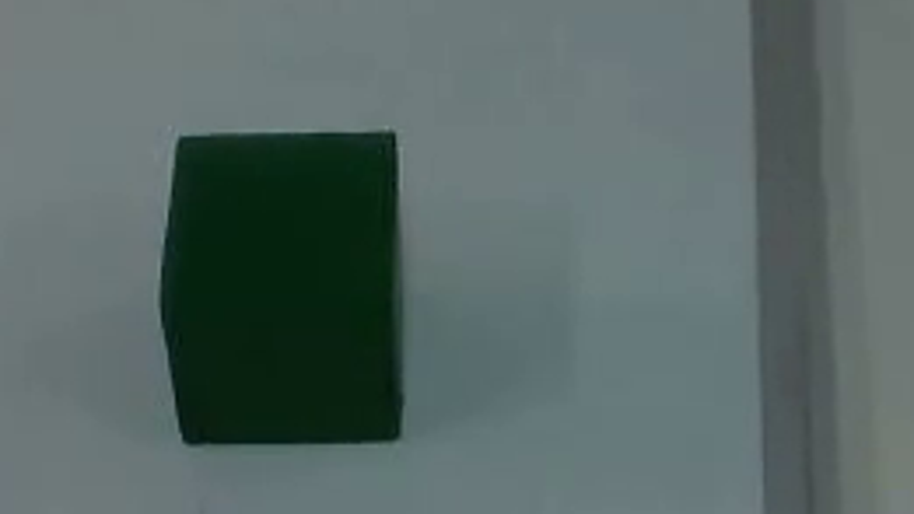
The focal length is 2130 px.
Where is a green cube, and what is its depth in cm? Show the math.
Location: (278, 277)
Edges: (281, 134), (281, 442)
Span in the image = 442 - 134 = 308 px
Real span: about 6.7 cm
Depth = focal length * real span / span in the image = 2130 * 6.7 / 308 = 46.3 cm
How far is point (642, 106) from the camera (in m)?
0.538
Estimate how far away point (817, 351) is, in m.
0.484
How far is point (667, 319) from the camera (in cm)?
49.1
